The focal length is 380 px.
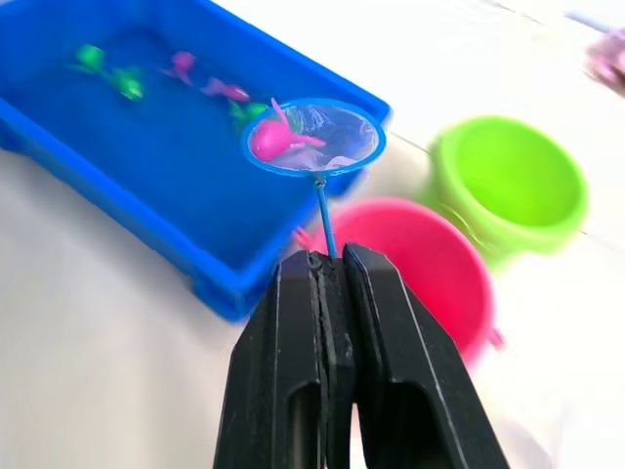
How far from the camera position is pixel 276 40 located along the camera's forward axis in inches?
12.04

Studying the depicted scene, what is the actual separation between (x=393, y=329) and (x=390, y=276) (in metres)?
0.013

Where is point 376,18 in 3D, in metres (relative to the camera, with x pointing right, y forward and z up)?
(0.086, 0.516, 0.290)

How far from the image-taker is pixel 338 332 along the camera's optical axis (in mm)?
67

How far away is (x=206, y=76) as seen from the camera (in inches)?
13.93

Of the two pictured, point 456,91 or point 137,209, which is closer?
point 137,209

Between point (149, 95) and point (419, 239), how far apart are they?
26.1cm

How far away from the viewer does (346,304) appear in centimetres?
7.3

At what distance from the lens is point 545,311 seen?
0.321 meters

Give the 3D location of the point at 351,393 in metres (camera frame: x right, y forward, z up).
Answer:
(0.006, 0.063, -0.027)

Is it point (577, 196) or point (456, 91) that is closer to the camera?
point (577, 196)

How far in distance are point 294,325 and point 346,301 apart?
0.016m

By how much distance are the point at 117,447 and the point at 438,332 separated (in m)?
0.236

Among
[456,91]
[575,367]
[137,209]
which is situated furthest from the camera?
[456,91]

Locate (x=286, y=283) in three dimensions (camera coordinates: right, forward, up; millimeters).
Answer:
(-5, 70, -10)

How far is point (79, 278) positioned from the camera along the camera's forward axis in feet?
0.870

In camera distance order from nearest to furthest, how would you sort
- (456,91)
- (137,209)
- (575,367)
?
1. (137,209)
2. (575,367)
3. (456,91)

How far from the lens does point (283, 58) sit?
30.7 cm

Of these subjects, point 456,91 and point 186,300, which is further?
point 456,91

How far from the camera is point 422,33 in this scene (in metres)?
0.519

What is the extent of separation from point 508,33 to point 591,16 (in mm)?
180

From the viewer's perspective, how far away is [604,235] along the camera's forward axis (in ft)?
1.200

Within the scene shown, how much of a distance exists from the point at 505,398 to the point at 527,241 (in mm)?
117
